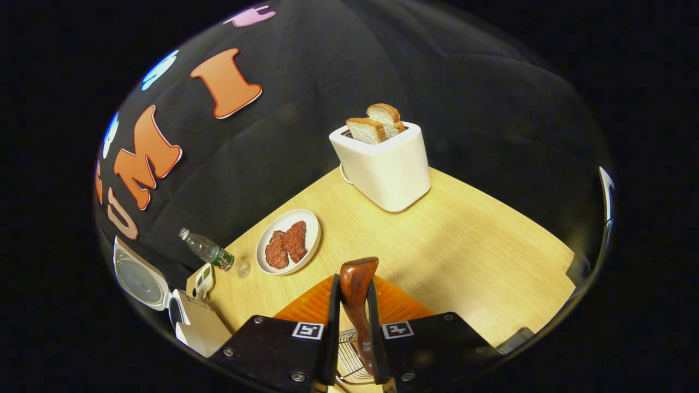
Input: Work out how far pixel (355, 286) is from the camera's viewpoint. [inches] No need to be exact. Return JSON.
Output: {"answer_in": 5}
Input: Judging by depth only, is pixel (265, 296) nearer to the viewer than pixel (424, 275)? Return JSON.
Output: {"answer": false}
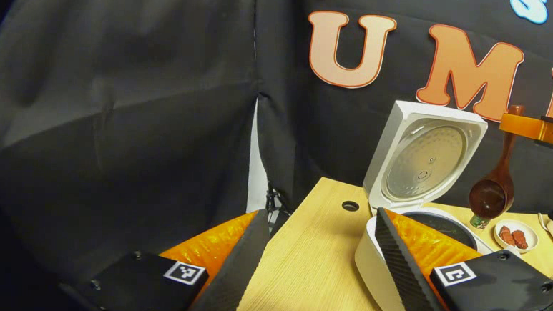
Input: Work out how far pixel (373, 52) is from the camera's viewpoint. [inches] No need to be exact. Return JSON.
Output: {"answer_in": 25}
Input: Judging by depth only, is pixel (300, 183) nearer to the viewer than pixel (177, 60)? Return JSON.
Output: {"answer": false}
